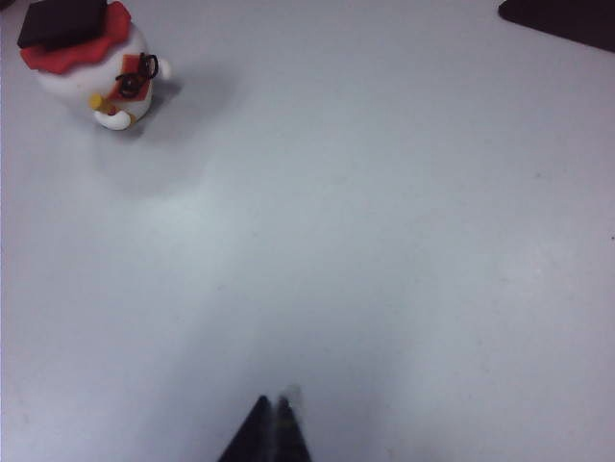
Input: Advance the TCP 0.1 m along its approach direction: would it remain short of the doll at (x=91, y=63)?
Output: Yes.
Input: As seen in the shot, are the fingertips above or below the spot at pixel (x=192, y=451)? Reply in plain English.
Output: In the shot, the fingertips are above the spot at pixel (x=192, y=451).
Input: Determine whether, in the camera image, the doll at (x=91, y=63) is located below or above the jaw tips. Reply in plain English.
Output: In the camera image, the doll at (x=91, y=63) is above the jaw tips.
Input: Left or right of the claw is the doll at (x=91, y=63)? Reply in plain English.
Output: From the hand's current position, the doll at (x=91, y=63) is to the left.
